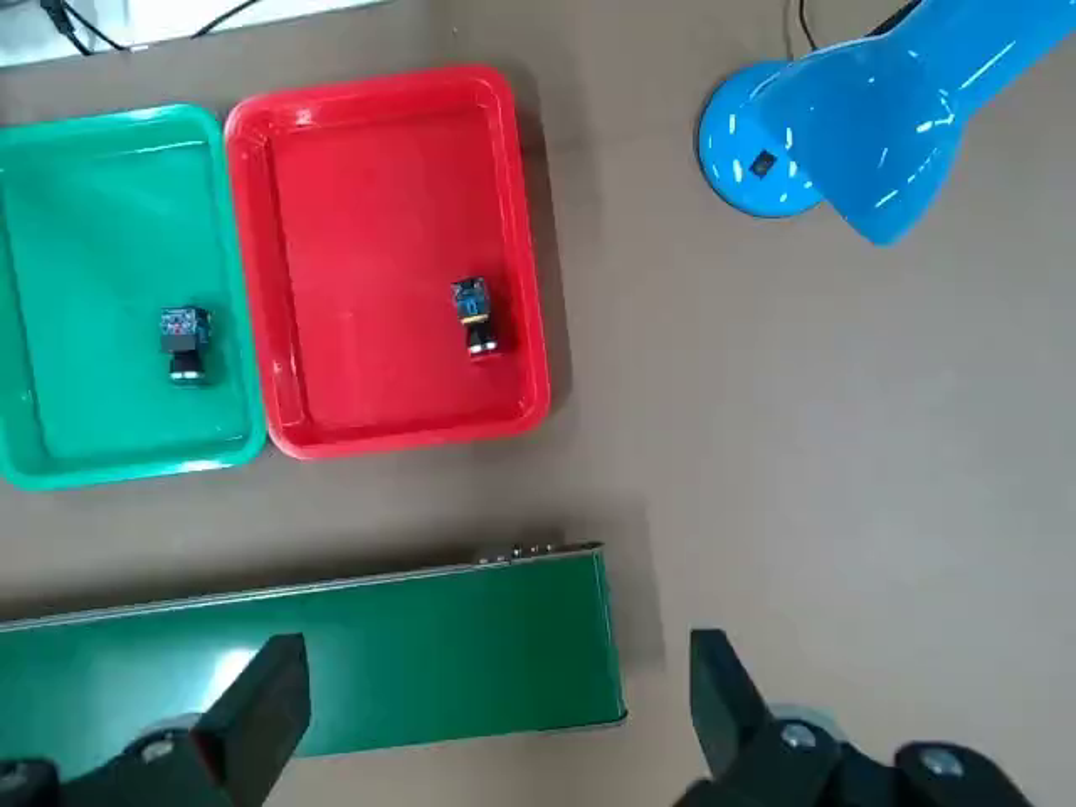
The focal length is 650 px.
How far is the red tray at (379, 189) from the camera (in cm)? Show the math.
Actual size ≈ 32.9 cm
Edge pixels: (364, 81), (413, 446)
Size in the image = √((413 - 364)² + (446 - 81)²) = 368 px
Distance from the camera = focal length · actual size / size in the image = 650 · 32.9 / 368 = 58.1 cm
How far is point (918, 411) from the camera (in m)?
0.612
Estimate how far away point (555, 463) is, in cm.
62.4
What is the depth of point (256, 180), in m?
0.598
